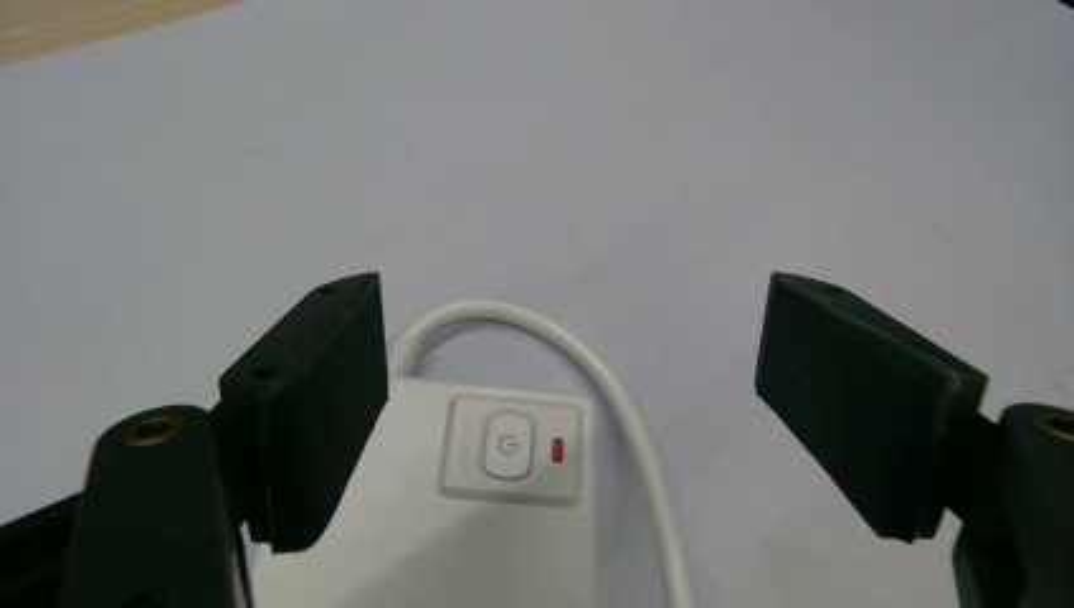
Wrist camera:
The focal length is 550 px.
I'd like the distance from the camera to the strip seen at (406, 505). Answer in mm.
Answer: The z-distance from the camera to the strip seen at (406, 505) is 145 mm.
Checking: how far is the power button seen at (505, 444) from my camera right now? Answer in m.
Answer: The power button seen at (505, 444) lies at roughly 0.152 m from the camera.
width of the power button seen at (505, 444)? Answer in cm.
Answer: Measured across, the power button seen at (505, 444) comes to 1.3 cm.
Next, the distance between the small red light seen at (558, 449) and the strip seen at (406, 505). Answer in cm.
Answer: The direct distance between the small red light seen at (558, 449) and the strip seen at (406, 505) works out to 4.3 cm.
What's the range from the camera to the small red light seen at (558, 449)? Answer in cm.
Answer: The range from the camera to the small red light seen at (558, 449) is 15.2 cm.
